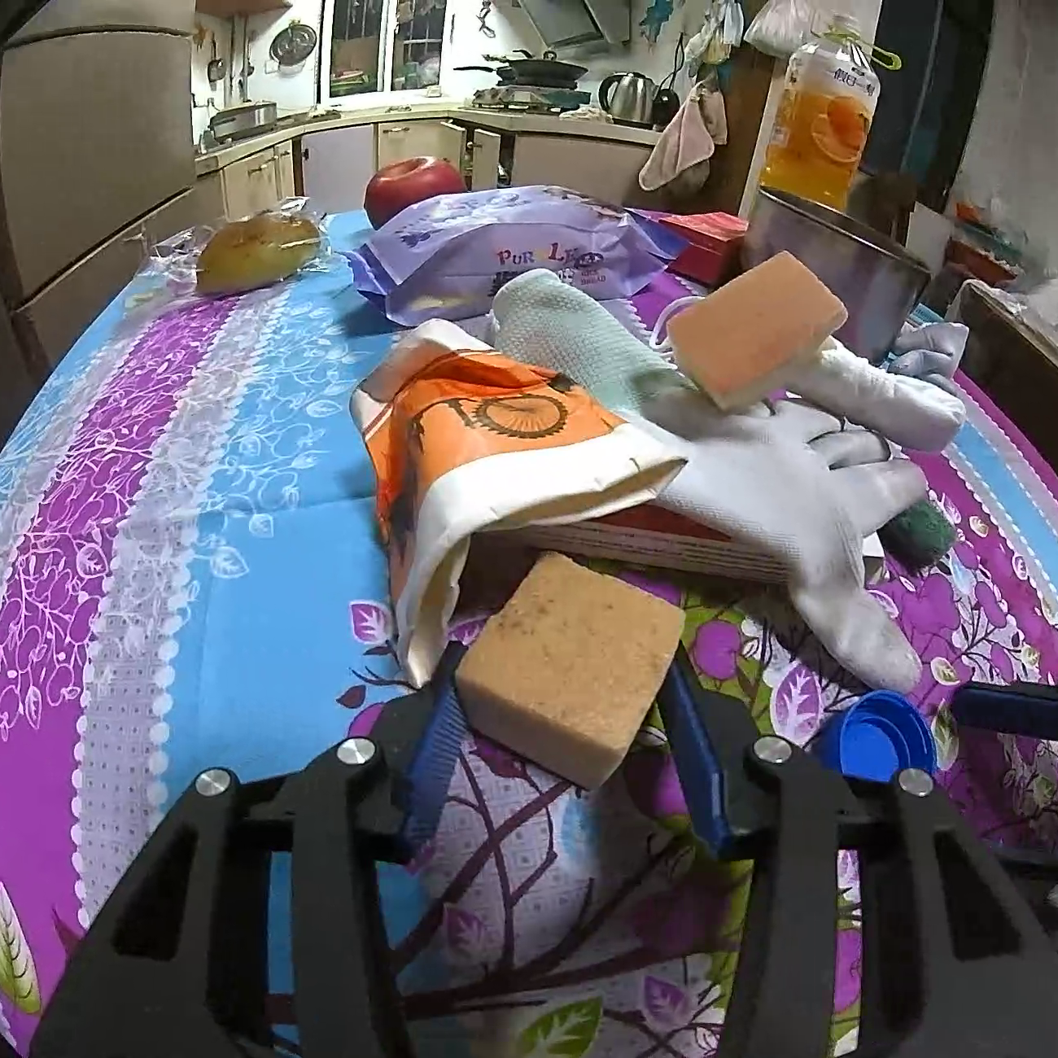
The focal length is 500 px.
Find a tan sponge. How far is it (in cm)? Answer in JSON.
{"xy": [563, 674], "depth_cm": 9.9}
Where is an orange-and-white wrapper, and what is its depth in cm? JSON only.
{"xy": [478, 439], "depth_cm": 11.0}
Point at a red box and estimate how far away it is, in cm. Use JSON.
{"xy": [708, 259], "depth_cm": 31.3}
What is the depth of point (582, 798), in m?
0.111
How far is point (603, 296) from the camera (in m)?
0.280
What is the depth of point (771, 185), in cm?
36.2
